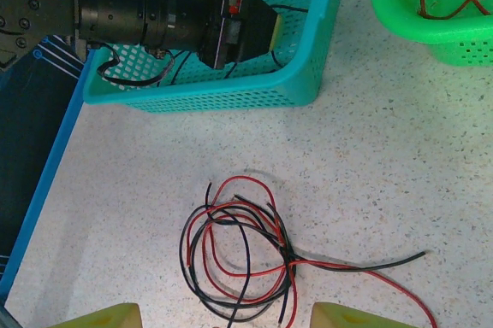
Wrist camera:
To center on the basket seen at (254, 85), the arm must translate right.
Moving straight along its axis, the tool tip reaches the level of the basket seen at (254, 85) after 24.3 centimeters.
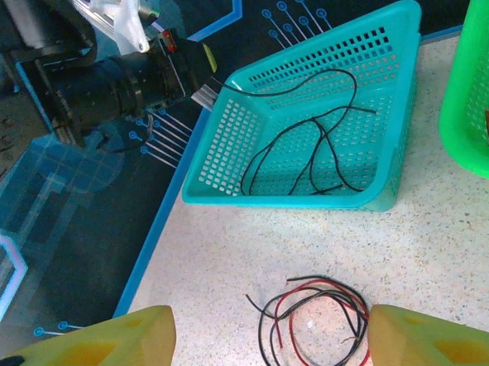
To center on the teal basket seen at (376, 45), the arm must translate right.
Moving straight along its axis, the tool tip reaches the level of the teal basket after 40.4 centimeters.
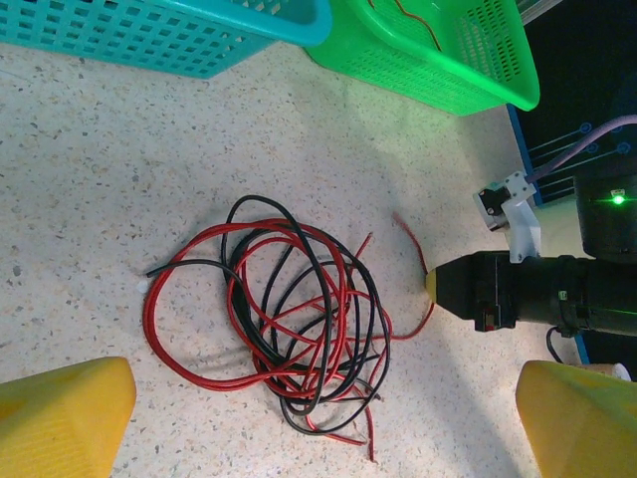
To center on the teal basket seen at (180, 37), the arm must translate left.
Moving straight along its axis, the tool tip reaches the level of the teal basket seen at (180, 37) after 19.4 centimeters.
